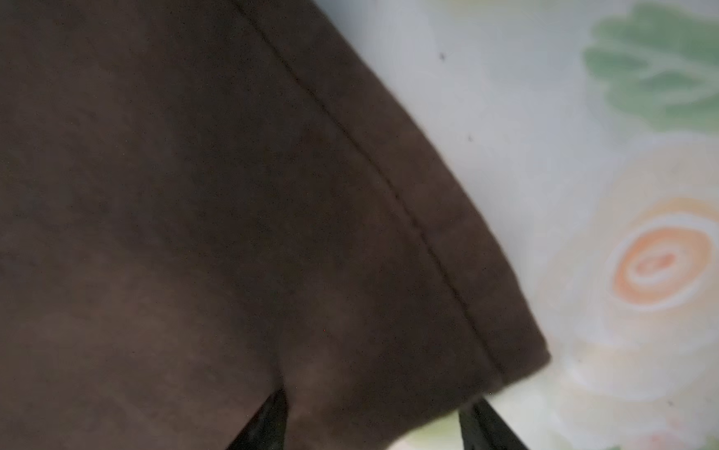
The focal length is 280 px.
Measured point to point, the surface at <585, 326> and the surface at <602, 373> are 1.8 centimetres apart.
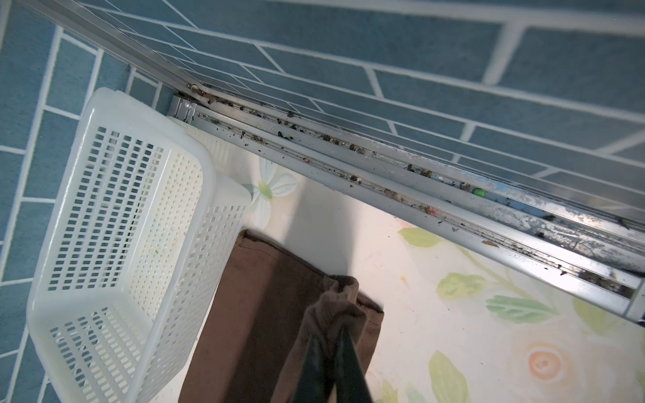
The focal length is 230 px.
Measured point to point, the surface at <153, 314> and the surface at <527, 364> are 50.5 centimetres apart.
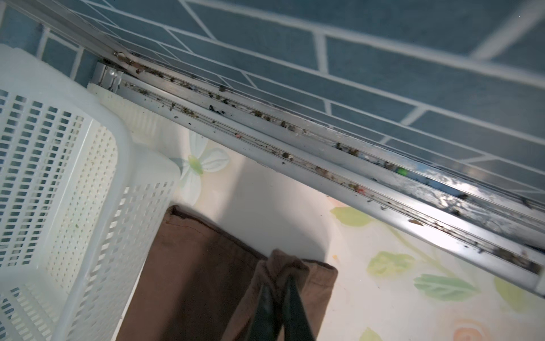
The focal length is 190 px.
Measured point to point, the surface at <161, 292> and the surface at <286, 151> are 24.6 centimetres apart.
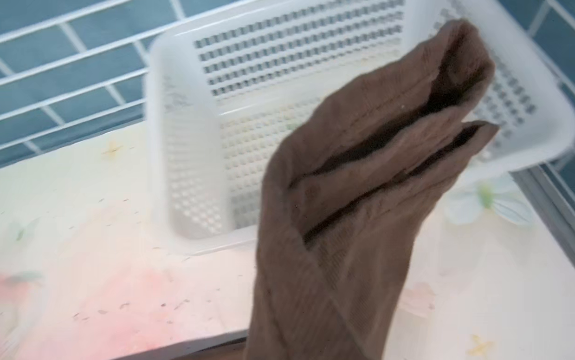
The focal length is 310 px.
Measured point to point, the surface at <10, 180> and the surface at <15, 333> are 21.5 centimetres apart.
